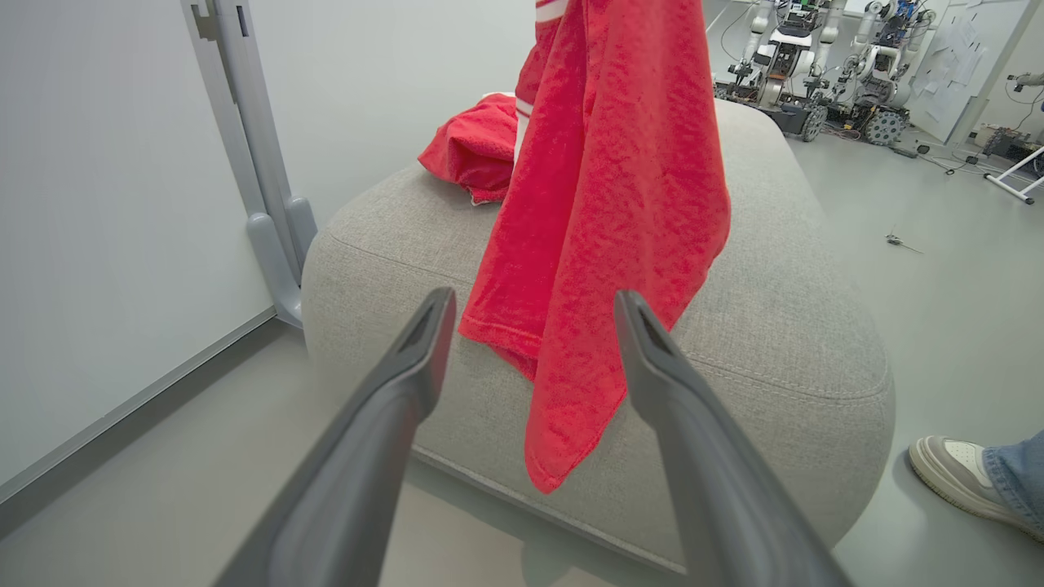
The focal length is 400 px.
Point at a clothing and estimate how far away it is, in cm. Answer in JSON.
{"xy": [610, 225], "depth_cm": 22.4}
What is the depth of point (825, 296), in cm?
31.8
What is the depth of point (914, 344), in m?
0.815
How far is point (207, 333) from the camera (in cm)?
55.7
